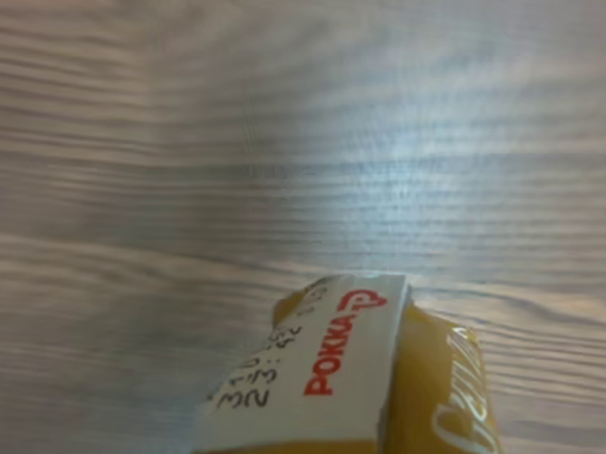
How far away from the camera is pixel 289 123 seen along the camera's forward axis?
24.5 cm

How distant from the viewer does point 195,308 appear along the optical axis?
253mm

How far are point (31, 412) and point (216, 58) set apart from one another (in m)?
0.20

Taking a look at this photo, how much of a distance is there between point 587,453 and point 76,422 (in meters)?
0.27

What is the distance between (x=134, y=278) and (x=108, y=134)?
0.234 feet

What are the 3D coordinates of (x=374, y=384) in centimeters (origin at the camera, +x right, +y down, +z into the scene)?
(1.0, 2.2, 6.7)

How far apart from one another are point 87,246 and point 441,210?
6.97 inches

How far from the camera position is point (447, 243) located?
0.813 ft

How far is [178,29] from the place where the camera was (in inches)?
9.56

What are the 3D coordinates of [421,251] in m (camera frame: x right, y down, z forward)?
(0.061, 0.012, 0.248)

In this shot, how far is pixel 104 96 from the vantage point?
24.6 centimetres

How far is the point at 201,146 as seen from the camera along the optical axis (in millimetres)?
247

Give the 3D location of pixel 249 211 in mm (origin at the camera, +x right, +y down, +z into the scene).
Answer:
(-26, -7, 249)

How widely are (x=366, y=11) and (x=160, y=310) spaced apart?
0.590ft

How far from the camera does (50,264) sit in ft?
0.83

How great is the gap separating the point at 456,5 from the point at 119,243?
0.20 metres

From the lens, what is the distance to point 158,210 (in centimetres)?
25.0

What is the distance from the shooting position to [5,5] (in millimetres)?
244
